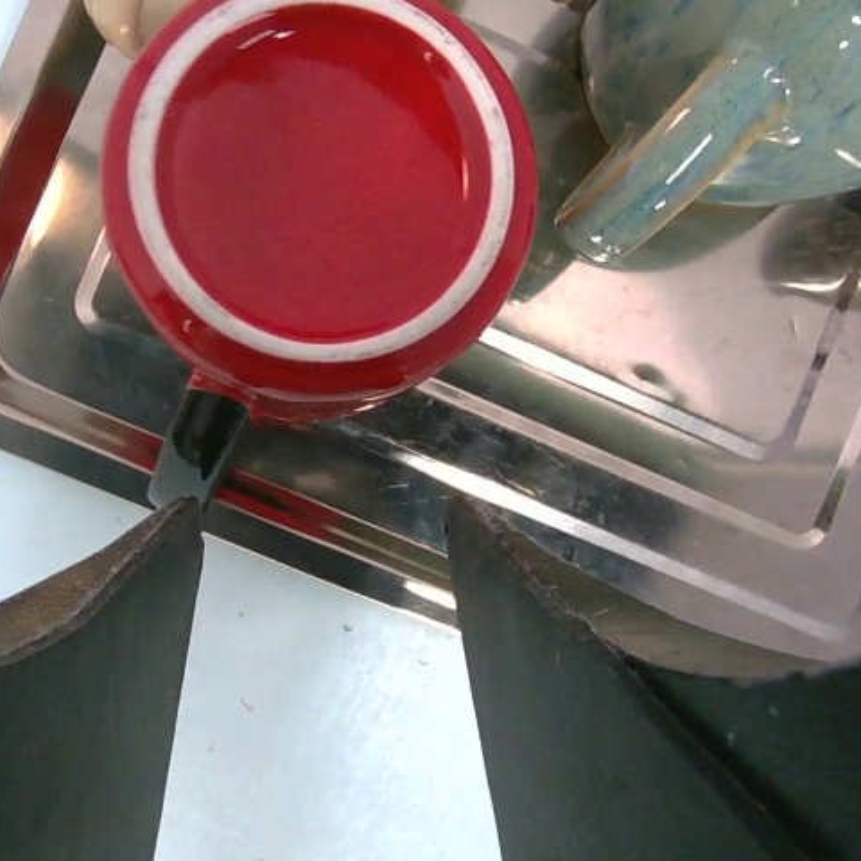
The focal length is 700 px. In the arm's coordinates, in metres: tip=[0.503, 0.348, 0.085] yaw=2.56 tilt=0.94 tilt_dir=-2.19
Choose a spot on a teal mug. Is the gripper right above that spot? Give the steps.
Teal mug: pixel (745, 103)
Where the gripper would land: (317, 502)
Error right in the image ≈ 0.091 m
Error up in the image ≈ 0.089 m
Image right, in the arm's axes = (cos(yaw), sin(yaw)) = (cos(2.56), sin(2.56)) = (-0.836, 0.549)
Image up, in the arm's axes = (-sin(yaw), cos(yaw)) = (-0.549, -0.836)
Move = error right · image right + error up · image up = 0.091 · (-0.836, 0.549) + 0.089 · (-0.549, -0.836) = (-0.125, -0.024) m
Target = tip + move = (0.503, 0.348) + (-0.125, -0.024) = (0.378, 0.324) m
Distance to move = √((-0.125)² + (-0.024)²) = 0.127 m
Lined up (within 0.02 m)? 0.127 ≥ 0.02, so no
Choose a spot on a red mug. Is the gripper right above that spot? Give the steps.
Red mug: pixel (318, 169)
Where the gripper would land: (317, 502)
Error right in the image ≈ -0.001 m
Error up in the image ≈ 0.065 m
Image right, in the arm's axes = (cos(yaw), sin(yaw)) = (cos(2.56), sin(2.56)) = (-0.836, 0.549)
Image up, in the arm's axes = (-sin(yaw), cos(yaw)) = (-0.549, -0.836)
Move = error right · image right + error up · image up = -0.001 · (-0.836, 0.549) + 0.065 · (-0.549, -0.836) = (-0.035, -0.055) m
Target = tip + move = (0.503, 0.348) + (-0.035, -0.055) = (0.468, 0.293) m
Distance to move = √((-0.035)² + (-0.055)²) = 0.065 m
Lined up (within 0.02 m)? 0.065 ≥ 0.02, so no
